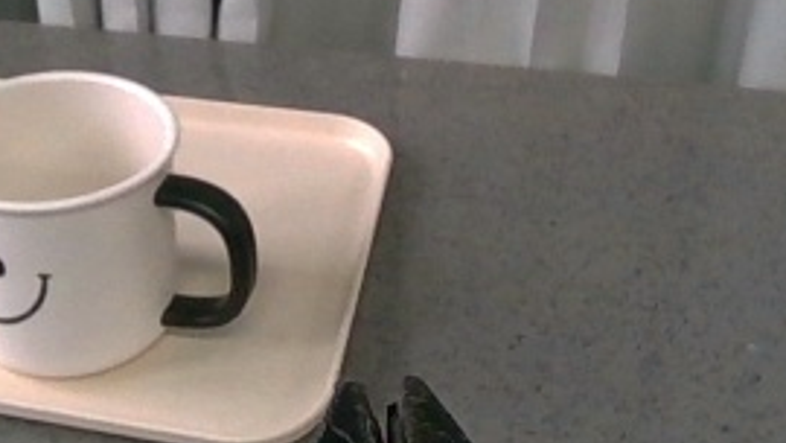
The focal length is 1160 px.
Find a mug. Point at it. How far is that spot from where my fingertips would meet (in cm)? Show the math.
Where the fingertips would meet: pixel (379, 414), depth ≈ 10.0 cm
Mug: pixel (27, 263), depth ≈ 40.5 cm
Ahead = object depth - fingertip depth = 40.5 - 10.0 = 30.5 cm
Right of the fingertips ≈ -9.9 cm
Down from the fingertips ≈ 1.6 cm
Total distance = √(ahead² + right² + down²) = √(30.5² + (-9.9)² + 1.6²) = 32.1 cm
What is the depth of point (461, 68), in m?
0.666
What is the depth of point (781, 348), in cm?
46.2
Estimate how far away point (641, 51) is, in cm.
64.9
